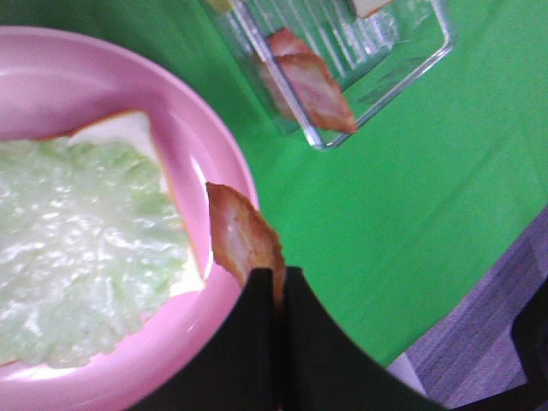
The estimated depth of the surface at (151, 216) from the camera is 0.220 metres.
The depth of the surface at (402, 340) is 0.372 metres.
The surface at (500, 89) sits 0.396 metres from the camera.
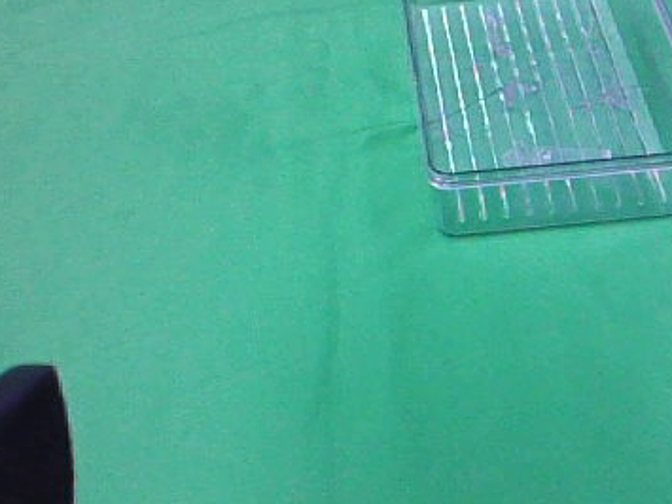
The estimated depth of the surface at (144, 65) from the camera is 0.530 metres.
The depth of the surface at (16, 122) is 0.511 metres.
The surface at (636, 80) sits 0.489 metres from the camera.
